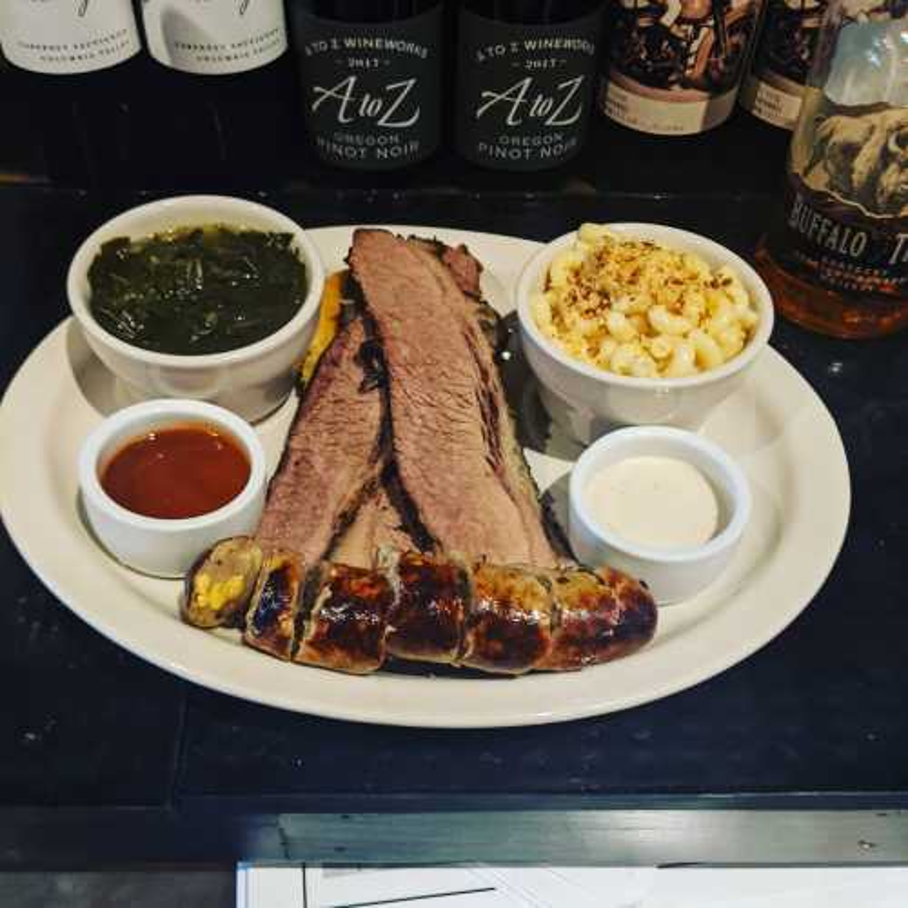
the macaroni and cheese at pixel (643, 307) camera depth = 26.6 inches.
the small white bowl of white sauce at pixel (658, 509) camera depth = 25.9 inches.
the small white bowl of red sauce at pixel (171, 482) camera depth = 25.6 inches.
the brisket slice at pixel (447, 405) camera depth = 27.3 inches.
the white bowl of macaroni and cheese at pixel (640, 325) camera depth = 26.8 inches.
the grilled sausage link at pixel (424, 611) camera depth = 23.7 inches.
